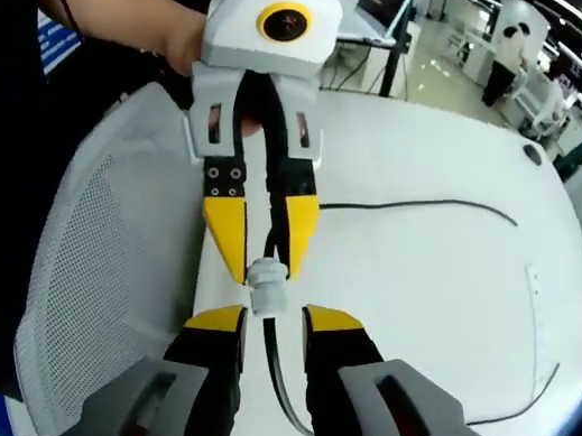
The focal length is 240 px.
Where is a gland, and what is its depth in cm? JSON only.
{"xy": [266, 287], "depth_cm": 11.2}
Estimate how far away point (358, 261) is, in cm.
27.2
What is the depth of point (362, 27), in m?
0.420
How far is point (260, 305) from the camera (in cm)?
10.8
